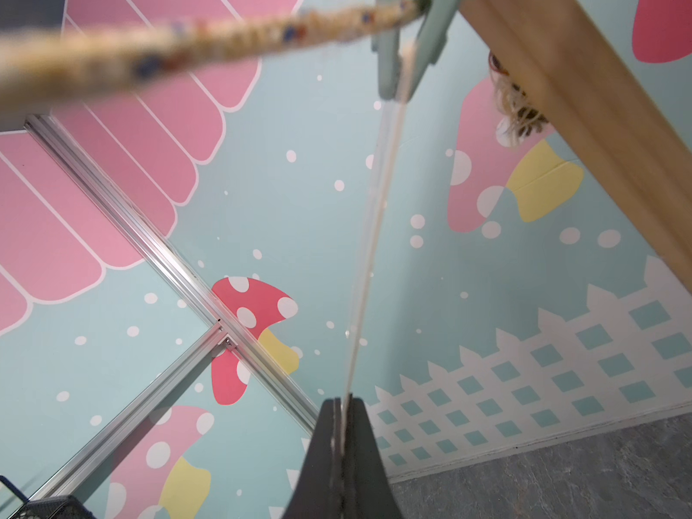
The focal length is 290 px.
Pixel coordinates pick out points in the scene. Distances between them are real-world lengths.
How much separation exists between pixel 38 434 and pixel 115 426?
84mm

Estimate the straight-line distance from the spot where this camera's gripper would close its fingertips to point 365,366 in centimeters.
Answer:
45.5

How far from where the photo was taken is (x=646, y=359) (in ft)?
1.23

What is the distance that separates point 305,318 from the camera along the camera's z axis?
0.53 metres

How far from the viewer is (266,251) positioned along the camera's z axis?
0.50m

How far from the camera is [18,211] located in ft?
1.54

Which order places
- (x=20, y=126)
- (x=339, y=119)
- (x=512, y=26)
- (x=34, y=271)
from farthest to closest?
(x=20, y=126) > (x=34, y=271) > (x=339, y=119) > (x=512, y=26)

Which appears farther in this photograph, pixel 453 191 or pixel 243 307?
pixel 243 307

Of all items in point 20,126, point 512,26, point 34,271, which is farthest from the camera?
point 20,126

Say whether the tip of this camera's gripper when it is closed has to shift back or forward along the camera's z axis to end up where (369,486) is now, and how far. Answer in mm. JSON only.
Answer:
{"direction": "back", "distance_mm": 34}

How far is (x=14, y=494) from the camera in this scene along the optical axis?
30.9 centimetres

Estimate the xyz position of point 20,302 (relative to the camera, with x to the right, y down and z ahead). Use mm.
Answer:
(-479, 58, 418)

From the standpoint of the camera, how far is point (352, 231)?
431mm

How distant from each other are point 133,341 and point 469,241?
1.823ft

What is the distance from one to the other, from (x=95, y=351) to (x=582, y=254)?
0.69 metres

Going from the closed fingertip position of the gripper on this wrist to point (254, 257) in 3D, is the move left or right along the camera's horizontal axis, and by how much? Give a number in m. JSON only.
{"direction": "left", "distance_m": 0.162}

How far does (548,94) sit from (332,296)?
0.41 metres

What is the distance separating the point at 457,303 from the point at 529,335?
0.10 meters

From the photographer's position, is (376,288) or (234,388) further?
(234,388)

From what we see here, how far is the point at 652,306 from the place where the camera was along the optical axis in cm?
34.8

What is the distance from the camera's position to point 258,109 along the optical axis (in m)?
0.40

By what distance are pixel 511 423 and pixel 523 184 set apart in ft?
1.20

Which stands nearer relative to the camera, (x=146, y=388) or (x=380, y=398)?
(x=146, y=388)

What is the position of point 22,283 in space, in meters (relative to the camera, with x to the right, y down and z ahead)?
(-0.489, 0.034, 0.429)

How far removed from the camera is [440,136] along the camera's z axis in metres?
0.34

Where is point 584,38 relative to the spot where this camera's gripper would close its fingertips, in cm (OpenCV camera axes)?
(9.0, -12.5, 1.0)

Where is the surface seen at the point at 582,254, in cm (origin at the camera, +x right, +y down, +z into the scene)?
(28.0, -0.6, 34.8)
